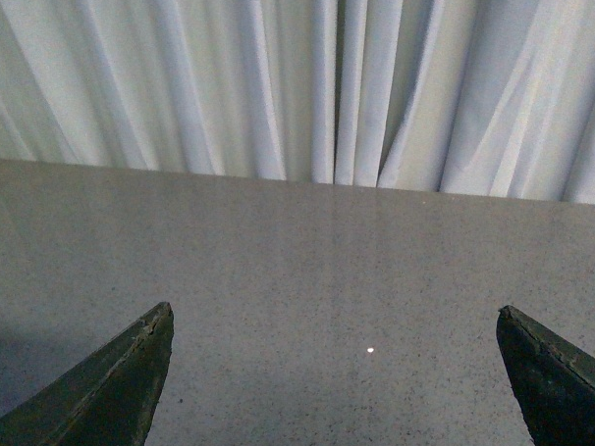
The point at [81, 74]: more than 49 cm from the lens or not? (Y/N)
=> Y
I want to know how far the point at [466, 239] is from the camera. Reply in plain English.
=> Close to 52.0 cm.
Is it more than 20 cm from the camera to the point at [526, 110]? (Y/N)
=> Y
